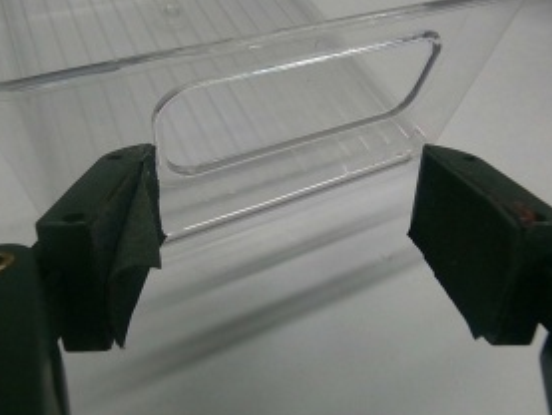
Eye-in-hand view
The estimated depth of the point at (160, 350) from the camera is 0.134 m.
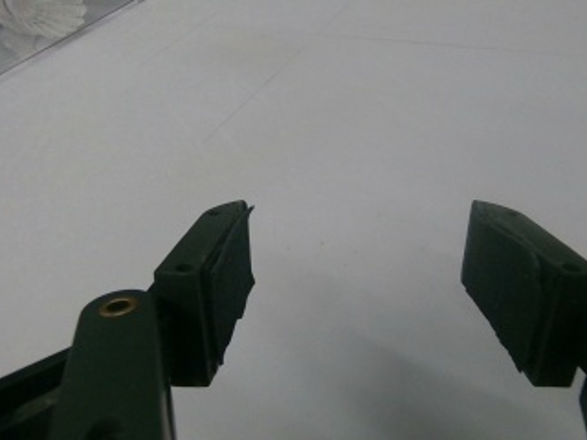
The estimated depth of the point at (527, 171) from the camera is 0.167 m.
